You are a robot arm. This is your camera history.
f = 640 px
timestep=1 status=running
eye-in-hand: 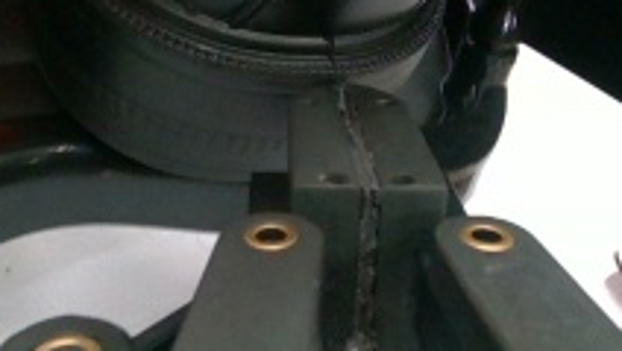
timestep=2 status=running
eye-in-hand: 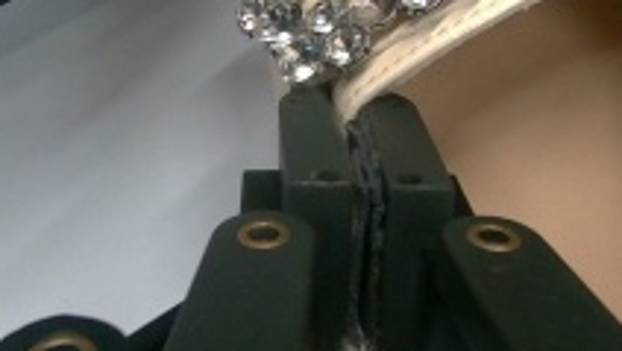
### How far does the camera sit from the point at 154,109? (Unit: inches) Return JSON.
{"estimate_in": 6.3}

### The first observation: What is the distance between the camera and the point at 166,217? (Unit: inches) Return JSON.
{"estimate_in": 5.7}

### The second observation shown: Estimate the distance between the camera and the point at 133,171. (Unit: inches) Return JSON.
{"estimate_in": 6.0}

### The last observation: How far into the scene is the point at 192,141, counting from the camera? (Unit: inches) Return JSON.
{"estimate_in": 6.2}

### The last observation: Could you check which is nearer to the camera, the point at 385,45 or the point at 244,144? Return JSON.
{"estimate": "point at 385,45"}

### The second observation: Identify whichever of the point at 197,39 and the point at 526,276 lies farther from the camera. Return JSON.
{"estimate": "point at 197,39"}

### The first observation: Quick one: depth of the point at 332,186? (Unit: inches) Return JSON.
{"estimate_in": 3.4}

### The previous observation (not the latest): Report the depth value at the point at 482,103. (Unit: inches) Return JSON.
{"estimate_in": 6.9}

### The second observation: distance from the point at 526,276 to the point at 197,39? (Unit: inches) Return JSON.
{"estimate_in": 4.8}

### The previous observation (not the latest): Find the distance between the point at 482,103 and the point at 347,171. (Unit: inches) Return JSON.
{"estimate_in": 3.8}

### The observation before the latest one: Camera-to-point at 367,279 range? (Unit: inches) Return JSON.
{"estimate_in": 3.6}

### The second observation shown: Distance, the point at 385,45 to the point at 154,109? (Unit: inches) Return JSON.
{"estimate_in": 2.9}

